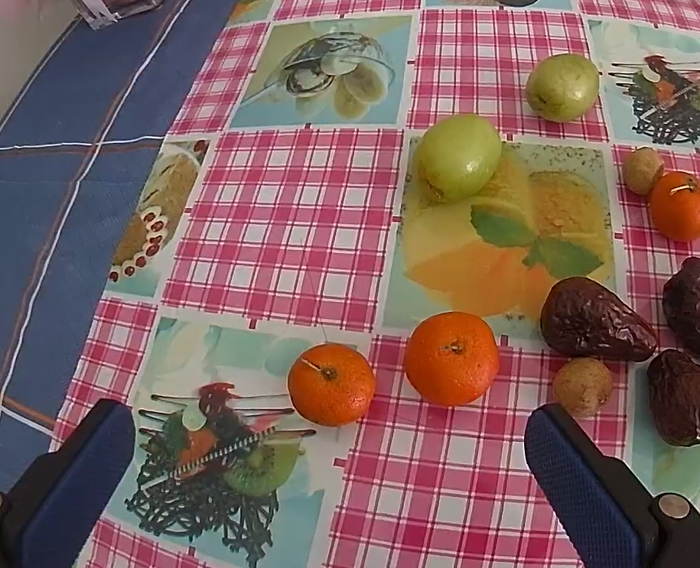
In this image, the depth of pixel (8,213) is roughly 324 millimeters.
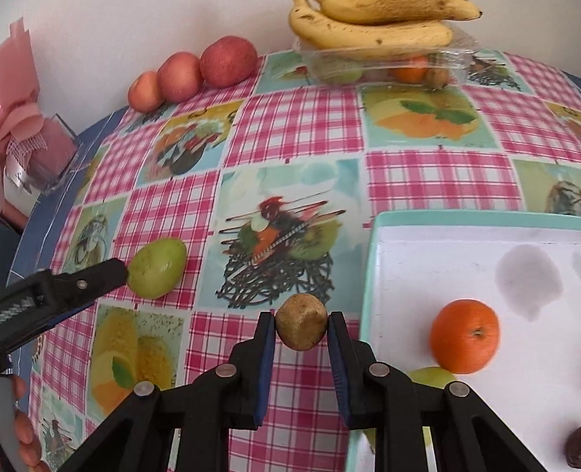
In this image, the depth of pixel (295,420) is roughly 128 millimeters.
